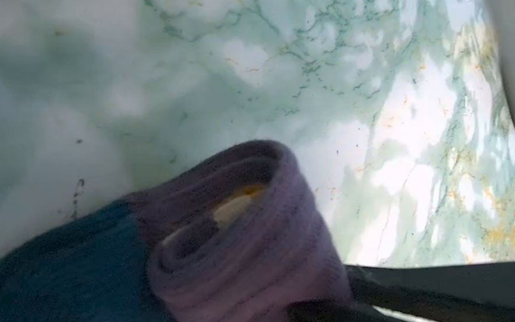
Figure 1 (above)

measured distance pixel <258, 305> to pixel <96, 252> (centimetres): 4
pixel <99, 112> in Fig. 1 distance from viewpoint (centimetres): 11
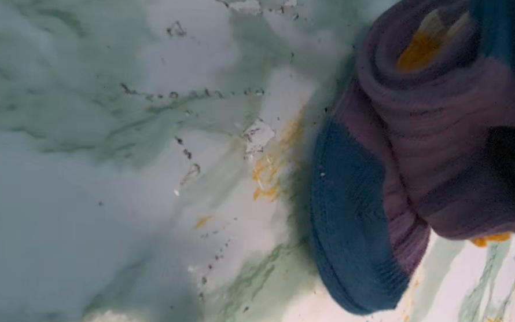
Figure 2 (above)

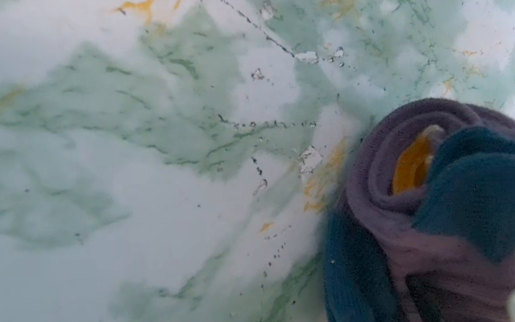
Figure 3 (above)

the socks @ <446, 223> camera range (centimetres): 12
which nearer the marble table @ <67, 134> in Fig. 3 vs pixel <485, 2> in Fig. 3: marble table @ <67, 134> in Fig. 3
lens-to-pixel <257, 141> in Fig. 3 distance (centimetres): 13
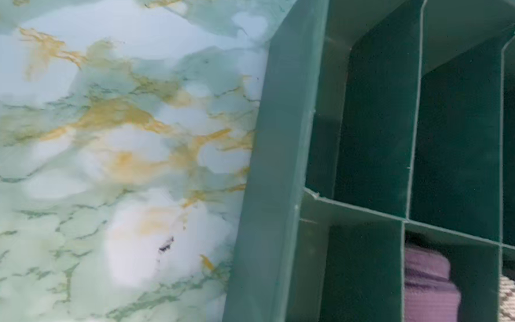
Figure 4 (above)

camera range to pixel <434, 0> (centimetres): 20
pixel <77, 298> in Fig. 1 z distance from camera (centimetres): 10
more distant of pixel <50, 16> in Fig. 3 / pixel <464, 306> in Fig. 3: pixel <464, 306> in Fig. 3
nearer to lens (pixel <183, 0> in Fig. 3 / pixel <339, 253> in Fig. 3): pixel <183, 0> in Fig. 3
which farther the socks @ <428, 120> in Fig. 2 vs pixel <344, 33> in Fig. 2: pixel <344, 33> in Fig. 2
